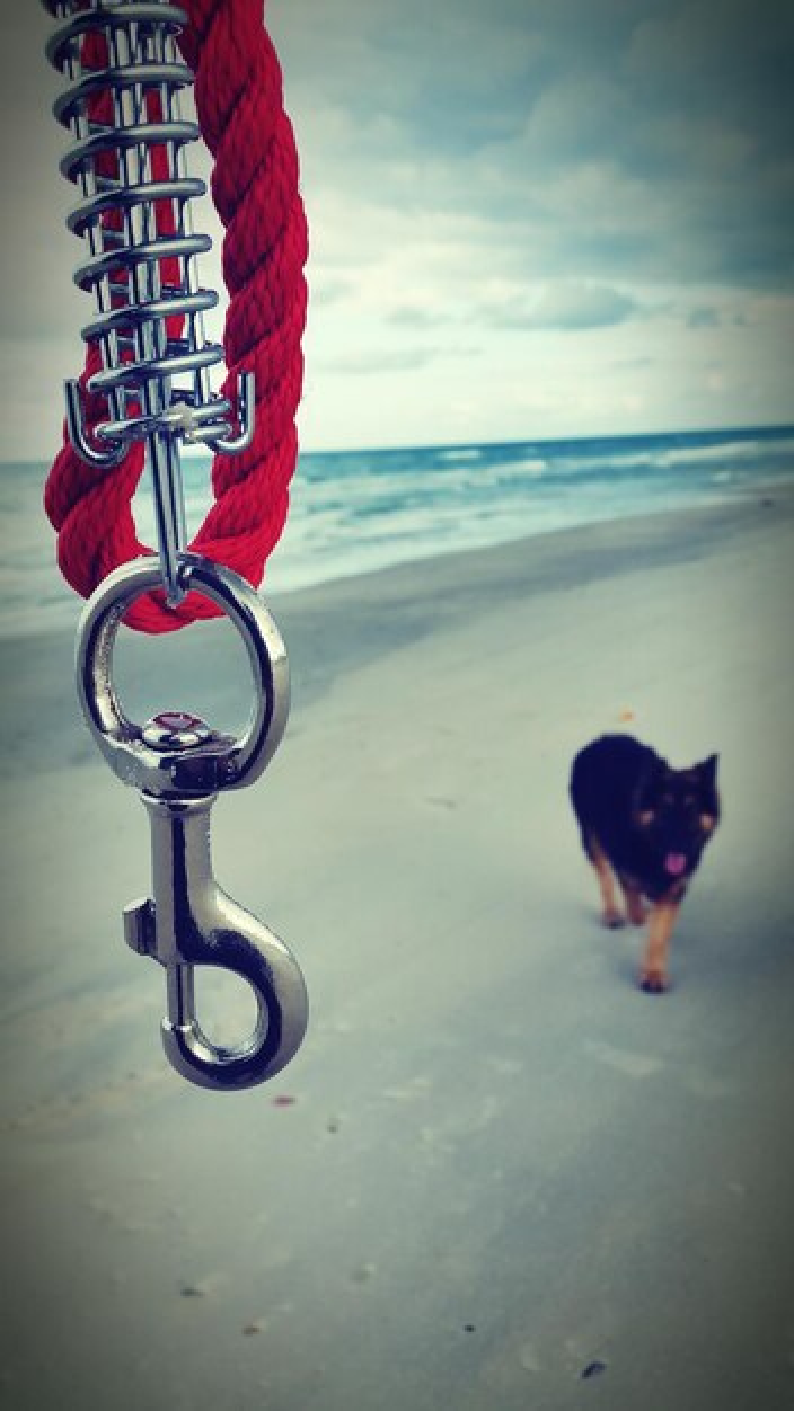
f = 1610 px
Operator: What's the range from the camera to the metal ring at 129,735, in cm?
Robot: 31.3 cm
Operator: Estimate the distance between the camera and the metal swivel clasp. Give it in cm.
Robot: 31.3 cm
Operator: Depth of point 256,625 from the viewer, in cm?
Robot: 30.3 cm
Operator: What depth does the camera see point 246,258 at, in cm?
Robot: 30.8 cm
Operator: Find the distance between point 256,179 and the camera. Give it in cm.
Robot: 30.5 cm
